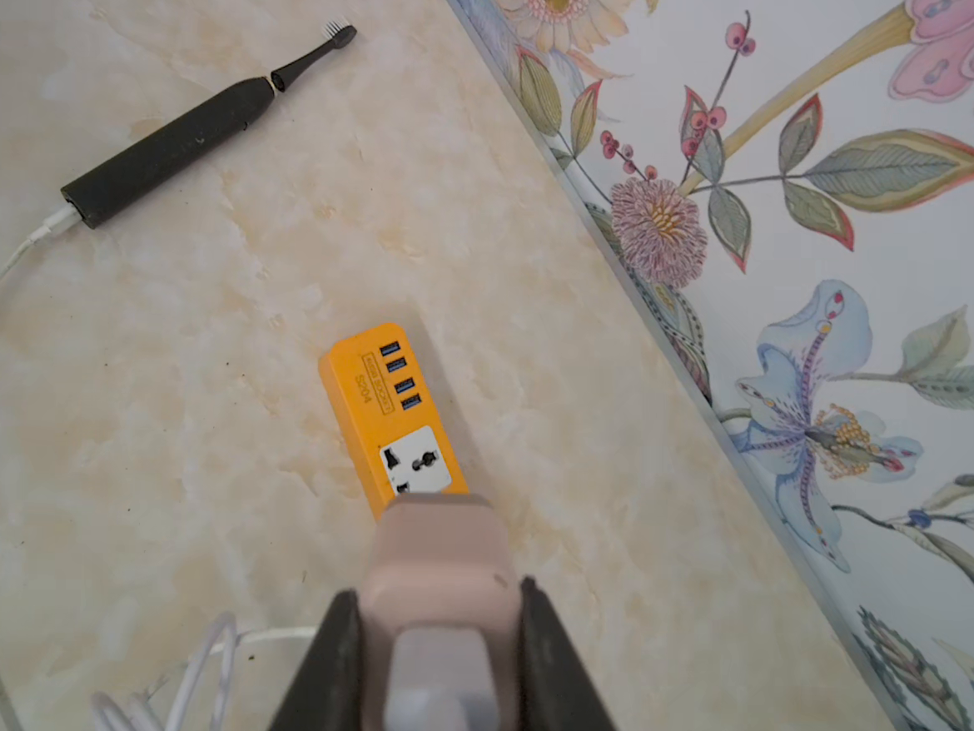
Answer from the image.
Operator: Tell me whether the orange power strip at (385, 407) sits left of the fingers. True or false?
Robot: True
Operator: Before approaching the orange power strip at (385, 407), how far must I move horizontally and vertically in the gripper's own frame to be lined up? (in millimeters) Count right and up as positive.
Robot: [-31, -98]
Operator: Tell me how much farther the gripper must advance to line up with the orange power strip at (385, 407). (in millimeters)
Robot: 199
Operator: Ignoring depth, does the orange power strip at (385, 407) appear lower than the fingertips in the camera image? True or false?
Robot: False
